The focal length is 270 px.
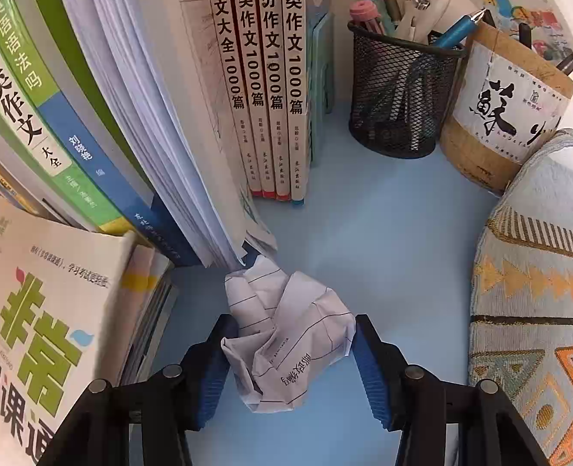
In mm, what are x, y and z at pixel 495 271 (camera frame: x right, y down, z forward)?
(132, 22, 127)

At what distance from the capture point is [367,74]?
0.515 feet

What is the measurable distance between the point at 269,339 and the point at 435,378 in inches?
2.54

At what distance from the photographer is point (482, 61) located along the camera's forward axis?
0.110m

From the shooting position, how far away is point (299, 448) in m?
0.091

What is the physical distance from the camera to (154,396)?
5.8cm

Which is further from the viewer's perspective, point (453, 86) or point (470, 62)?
point (453, 86)

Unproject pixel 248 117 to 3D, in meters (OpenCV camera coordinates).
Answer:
(-0.018, -0.056, 0.119)

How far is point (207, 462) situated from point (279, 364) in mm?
70

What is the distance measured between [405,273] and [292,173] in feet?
0.279

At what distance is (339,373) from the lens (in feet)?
0.363

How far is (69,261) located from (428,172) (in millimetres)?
234

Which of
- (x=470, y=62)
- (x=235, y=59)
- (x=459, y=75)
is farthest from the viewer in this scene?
(x=459, y=75)

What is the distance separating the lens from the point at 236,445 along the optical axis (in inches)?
3.70

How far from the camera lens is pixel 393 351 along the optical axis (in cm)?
8.4

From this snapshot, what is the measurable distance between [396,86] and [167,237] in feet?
0.559

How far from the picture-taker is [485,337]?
10.7cm

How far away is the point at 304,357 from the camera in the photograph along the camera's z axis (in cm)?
9.4

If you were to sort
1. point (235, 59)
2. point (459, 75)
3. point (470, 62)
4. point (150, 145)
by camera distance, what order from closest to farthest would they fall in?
point (150, 145) → point (235, 59) → point (470, 62) → point (459, 75)

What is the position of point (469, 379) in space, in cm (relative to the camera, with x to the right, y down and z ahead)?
(9.5, 7.4, 9.7)

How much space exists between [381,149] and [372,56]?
7.5 cm

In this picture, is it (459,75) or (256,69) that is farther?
(459,75)

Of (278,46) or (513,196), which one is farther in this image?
(513,196)
